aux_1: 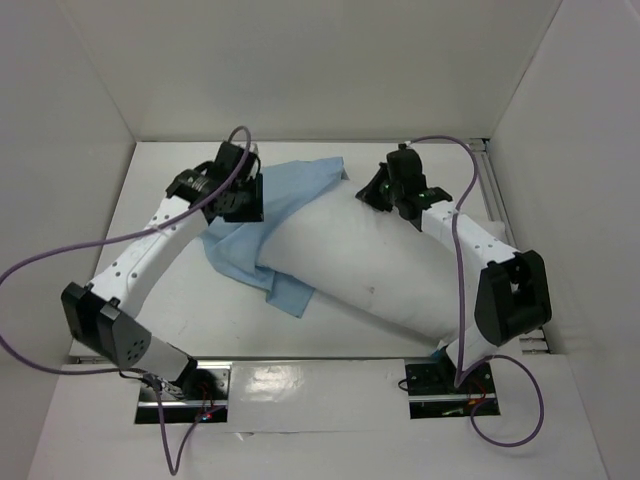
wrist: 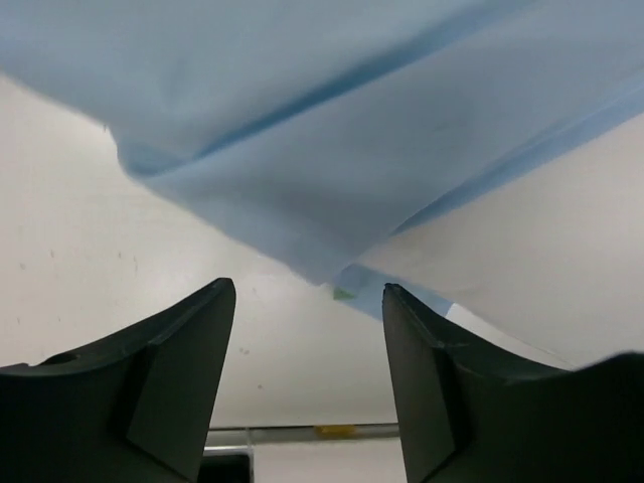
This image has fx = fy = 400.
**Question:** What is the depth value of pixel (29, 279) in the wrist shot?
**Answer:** roughly 31.5 centimeters

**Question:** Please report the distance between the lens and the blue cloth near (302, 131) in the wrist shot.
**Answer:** roughly 27.7 centimeters

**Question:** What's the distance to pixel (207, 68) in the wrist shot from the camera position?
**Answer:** roughly 26.5 centimeters

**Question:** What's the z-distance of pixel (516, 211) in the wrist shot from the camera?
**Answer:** roughly 33.6 centimeters

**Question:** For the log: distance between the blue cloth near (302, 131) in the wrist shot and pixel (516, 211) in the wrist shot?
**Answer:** roughly 19.6 centimeters

